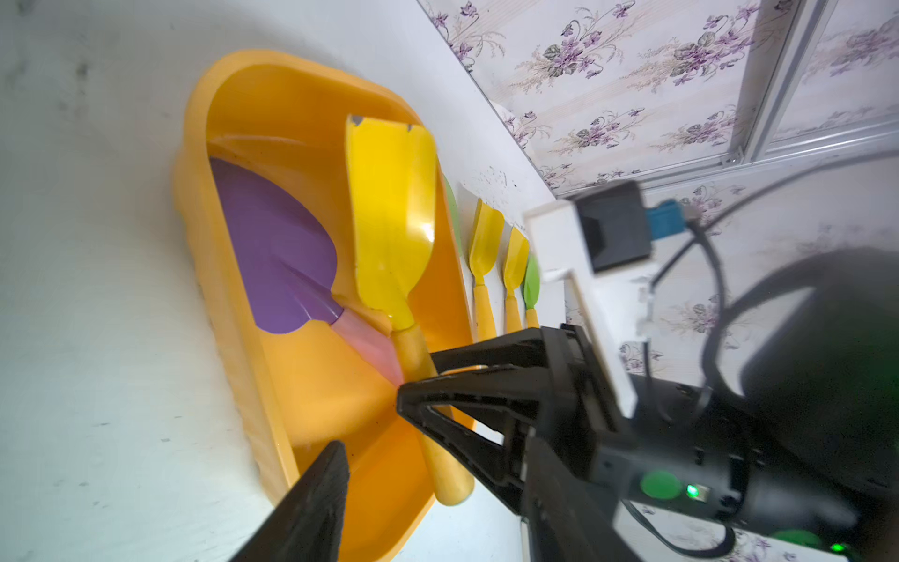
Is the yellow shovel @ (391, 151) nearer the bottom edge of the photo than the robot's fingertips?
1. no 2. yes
1. no
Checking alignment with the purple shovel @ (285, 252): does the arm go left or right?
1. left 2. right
1. left
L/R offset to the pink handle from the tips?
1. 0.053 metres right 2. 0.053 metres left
2. 0.053 metres left
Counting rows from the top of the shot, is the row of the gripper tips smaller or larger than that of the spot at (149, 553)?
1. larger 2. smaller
2. smaller
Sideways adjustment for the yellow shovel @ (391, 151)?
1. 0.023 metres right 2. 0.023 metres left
2. 0.023 metres left
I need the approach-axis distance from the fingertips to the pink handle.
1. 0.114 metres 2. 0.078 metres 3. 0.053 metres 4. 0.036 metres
1. 0.114 metres
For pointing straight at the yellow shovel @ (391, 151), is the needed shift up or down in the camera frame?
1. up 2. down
1. up
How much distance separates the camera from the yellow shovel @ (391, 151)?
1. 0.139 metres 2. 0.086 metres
1. 0.139 metres
